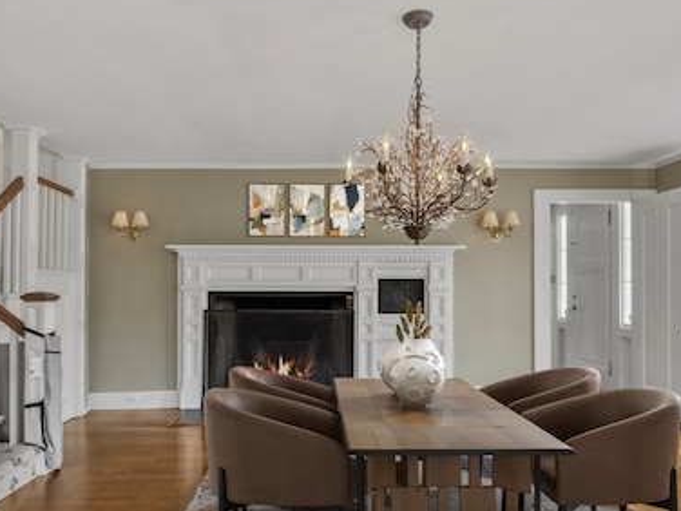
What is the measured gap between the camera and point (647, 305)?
5.75 metres

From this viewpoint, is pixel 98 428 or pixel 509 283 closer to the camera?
pixel 98 428

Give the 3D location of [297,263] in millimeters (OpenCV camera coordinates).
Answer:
(-428, 87, 5928)

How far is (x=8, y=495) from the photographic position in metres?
3.40

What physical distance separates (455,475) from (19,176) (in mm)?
4108

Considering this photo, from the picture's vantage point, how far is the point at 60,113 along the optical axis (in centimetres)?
436

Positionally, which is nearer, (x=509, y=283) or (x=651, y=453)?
(x=651, y=453)

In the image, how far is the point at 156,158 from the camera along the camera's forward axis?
5.83 metres

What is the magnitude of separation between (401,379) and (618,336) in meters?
4.64

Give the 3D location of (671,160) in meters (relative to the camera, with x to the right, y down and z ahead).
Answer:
(3.18, -0.91, 5.91)

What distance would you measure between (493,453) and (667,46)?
2.42 metres

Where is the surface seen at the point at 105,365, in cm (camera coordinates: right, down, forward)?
(-234, 110, 589)

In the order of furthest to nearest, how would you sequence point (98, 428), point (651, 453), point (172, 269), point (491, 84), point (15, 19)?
1. point (172, 269)
2. point (98, 428)
3. point (491, 84)
4. point (15, 19)
5. point (651, 453)

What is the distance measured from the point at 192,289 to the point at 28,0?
3.50 meters

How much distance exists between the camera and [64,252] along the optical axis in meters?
5.52

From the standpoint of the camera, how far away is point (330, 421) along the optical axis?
2.91 meters

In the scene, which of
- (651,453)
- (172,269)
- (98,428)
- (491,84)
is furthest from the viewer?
(172,269)

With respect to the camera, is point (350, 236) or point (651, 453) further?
point (350, 236)

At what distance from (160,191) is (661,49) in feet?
14.7

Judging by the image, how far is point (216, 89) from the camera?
3.86m

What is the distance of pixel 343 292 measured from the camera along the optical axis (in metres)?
5.97

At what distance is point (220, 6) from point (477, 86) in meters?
1.79

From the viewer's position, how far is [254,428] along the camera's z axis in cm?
233
